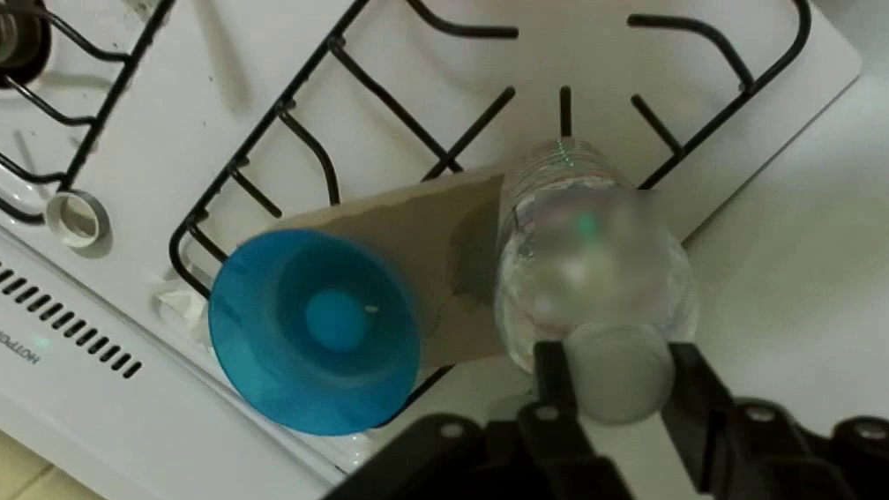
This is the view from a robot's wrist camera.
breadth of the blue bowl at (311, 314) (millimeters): 120
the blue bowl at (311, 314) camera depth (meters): 0.398
